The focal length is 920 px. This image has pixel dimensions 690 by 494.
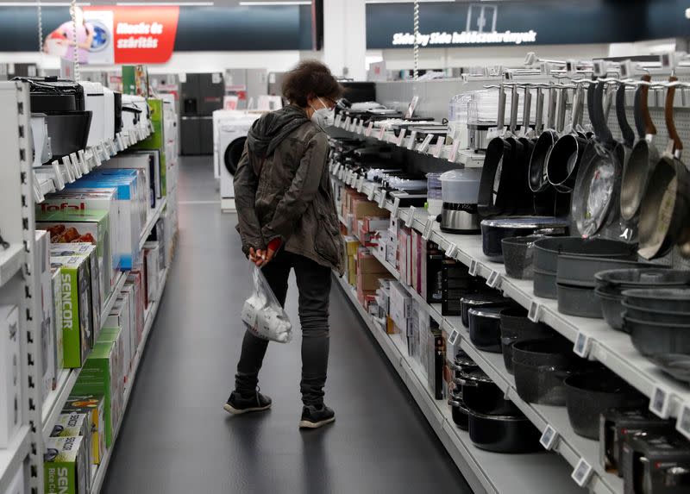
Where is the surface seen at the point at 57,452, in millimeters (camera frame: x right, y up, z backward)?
(-871, -622, -2773)

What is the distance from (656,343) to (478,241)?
1655 millimetres

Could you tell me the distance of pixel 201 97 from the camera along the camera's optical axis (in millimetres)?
20656

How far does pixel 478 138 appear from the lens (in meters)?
3.43

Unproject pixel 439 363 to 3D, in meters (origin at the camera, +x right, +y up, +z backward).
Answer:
(0.40, -0.50, -3.90)

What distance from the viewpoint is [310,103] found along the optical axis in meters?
3.98

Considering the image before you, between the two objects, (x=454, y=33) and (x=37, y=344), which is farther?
(x=454, y=33)

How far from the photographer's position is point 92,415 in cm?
322

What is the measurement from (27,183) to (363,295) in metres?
3.77

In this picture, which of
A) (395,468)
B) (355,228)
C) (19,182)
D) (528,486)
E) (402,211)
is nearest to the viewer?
(19,182)

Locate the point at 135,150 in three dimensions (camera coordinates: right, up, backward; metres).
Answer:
(-1.63, 0.75, -7.15)

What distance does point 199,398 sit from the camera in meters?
4.55

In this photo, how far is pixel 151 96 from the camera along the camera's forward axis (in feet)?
29.6

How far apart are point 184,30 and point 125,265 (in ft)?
59.6

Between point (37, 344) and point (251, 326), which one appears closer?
point (37, 344)

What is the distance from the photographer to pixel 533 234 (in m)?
2.82

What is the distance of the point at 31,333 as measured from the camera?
2.29 meters

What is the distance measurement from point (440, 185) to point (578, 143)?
128 centimetres

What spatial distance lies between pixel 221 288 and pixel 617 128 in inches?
181

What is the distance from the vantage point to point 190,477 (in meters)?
3.57

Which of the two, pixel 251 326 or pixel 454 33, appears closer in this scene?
pixel 251 326

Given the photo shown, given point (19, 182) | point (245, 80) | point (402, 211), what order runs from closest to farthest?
point (19, 182)
point (402, 211)
point (245, 80)

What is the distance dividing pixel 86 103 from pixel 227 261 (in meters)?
4.51
